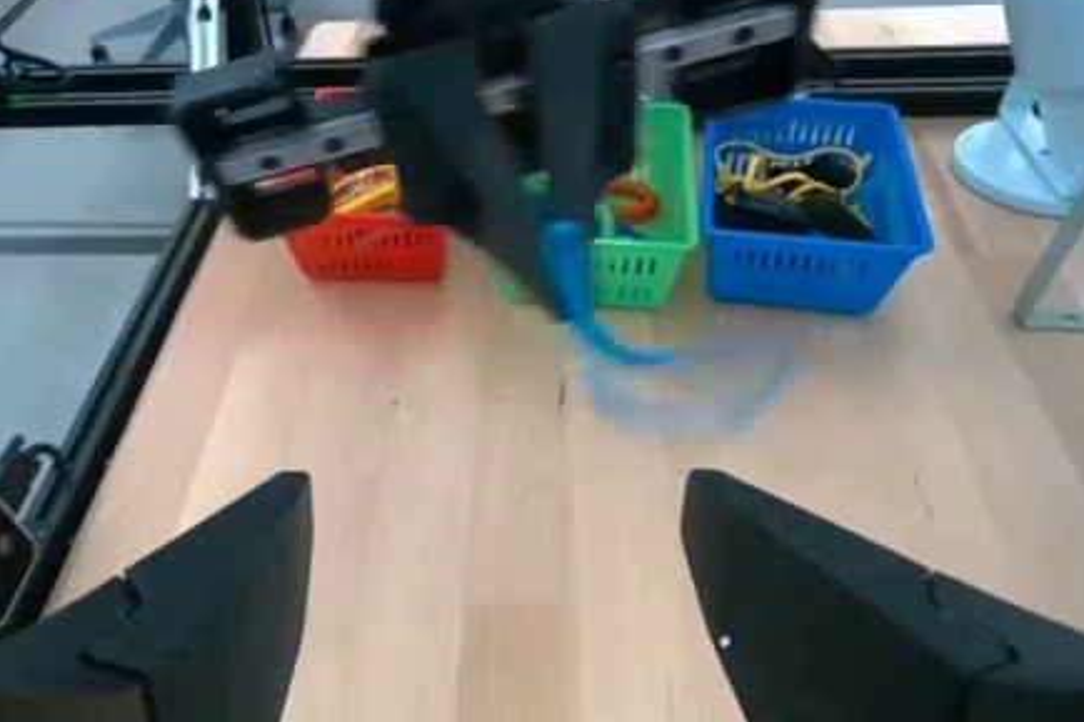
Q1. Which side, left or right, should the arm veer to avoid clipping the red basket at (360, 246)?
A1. right

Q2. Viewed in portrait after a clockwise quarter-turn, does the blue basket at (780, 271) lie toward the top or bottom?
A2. bottom

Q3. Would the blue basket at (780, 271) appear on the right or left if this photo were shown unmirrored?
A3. right

